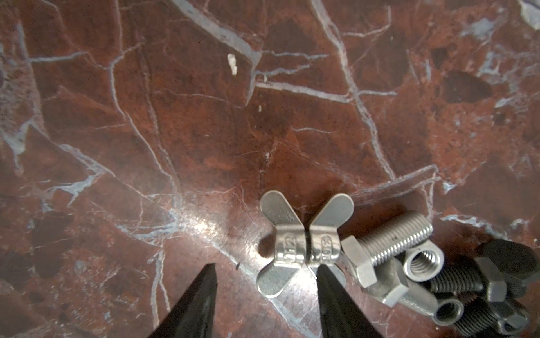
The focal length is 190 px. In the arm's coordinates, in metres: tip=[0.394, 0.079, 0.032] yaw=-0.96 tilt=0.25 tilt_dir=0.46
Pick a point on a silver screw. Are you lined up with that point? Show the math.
Silver screw: at (388, 243)
Where the gripper would land: (266, 260)
Gap right in the picture ≈ 0.066 m
Gap up in the picture ≈ 0.010 m
Picture right, in the arm's axes = (cos(yaw), sin(yaw)) = (cos(-0.96), sin(-0.96)) = (0.574, -0.819)
Picture up, in the arm's axes = (-sin(yaw), cos(yaw)) = (0.819, 0.574)
Move = gap right · picture right + gap up · picture up = 0.066 · (0.574, -0.819) + 0.010 · (0.819, 0.574) = (0.046, -0.048) m
Target = tip + move = (0.394, 0.079) + (0.046, -0.048) = (0.440, 0.031) m
Distance to move = √(0.046² + (-0.048)²) = 0.066 m
Lined up (within 0.02 m)? 0.066 ≥ 0.02, so no
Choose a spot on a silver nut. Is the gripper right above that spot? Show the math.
Silver nut: at (423, 263)
Where the gripper would land: (266, 260)
Gap right in the picture ≈ 0.093 m
Gap up in the picture ≈ -0.007 m
Picture right, in the arm's axes = (cos(yaw), sin(yaw)) = (cos(-0.96), sin(-0.96)) = (0.574, -0.819)
Picture up, in the arm's axes = (-sin(yaw), cos(yaw)) = (0.819, 0.574)
Move = gap right · picture right + gap up · picture up = 0.093 · (0.574, -0.819) + (-0.007) · (0.819, 0.574) = (0.048, -0.080) m
Target = tip + move = (0.394, 0.079) + (0.048, -0.080) = (0.442, -0.001) m
Distance to move = √(0.048² + (-0.080)²) = 0.093 m
Lined up (within 0.02 m)? 0.093 ≥ 0.02, so no
